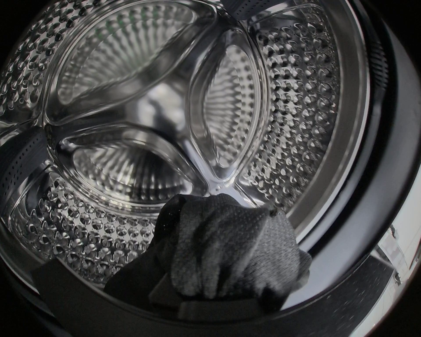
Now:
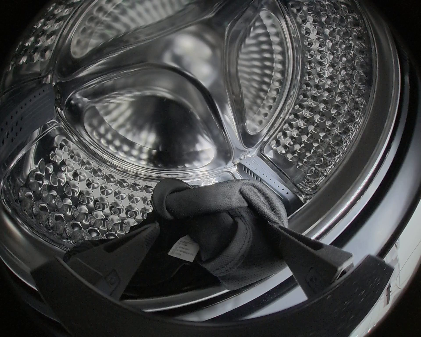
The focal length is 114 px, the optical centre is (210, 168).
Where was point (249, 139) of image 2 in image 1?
[223, 171]
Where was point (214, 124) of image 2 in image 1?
[185, 164]
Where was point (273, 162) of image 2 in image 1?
[244, 192]
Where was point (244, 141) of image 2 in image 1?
[218, 173]
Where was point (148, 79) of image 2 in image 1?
[125, 132]
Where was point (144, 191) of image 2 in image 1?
[130, 224]
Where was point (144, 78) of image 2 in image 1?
[121, 131]
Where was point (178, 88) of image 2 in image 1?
[150, 138]
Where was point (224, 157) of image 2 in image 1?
[200, 189]
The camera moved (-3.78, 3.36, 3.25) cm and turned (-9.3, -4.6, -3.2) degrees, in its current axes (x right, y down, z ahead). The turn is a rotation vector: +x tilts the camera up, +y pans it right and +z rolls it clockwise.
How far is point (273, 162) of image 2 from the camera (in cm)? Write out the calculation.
Same point in image 1: (244, 192)
Lens distortion: too large to triangulate
Estimated depth ≈ 25.8 cm
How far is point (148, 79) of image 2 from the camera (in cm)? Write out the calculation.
Same point in image 1: (125, 132)
Lens distortion: too large to triangulate
Estimated depth ≈ 12.6 cm
